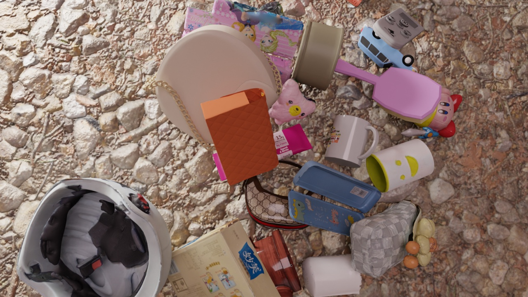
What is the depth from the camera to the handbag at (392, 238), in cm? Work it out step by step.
Edges: (349, 235), (433, 235)
True span across the line of sight ≈ 15.6 cm
Span in pixels = 433 − 349 = 84 px
Focal length ≈ 380 px
Depth = focal length × true span ÷ span in pixels = 380 × 15.6 ÷ 84 = 70.6 cm
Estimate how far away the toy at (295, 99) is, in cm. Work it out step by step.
Edges: (269, 116), (299, 89)
True span across the line of sight ≈ 8.4 cm
Span in pixels = √((299 − 269)² + (116 − 89)²) = 40 px
Depth = focal length × true span ÷ span in pixels = 380 × 8.4 ÷ 40 = 79.8 cm
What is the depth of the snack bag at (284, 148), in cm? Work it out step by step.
Edges: (216, 167), (306, 136)
True span across the line of sight ≈ 19.6 cm
Span in pixels = √((306 − 216)² + (167 − 136)²) = 95 px
Depth = focal length × true span ÷ span in pixels = 380 × 19.6 ÷ 95 = 78.4 cm
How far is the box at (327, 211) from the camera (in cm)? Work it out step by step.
Edges: (294, 176), (370, 209)
True span across the line of sight ≈ 16.0 cm
Span in pixels = √((370 − 294)² + (209 − 176)²) = 83 px
Depth = focal length × true span ÷ span in pixels = 380 × 16.0 ÷ 83 = 73.3 cm
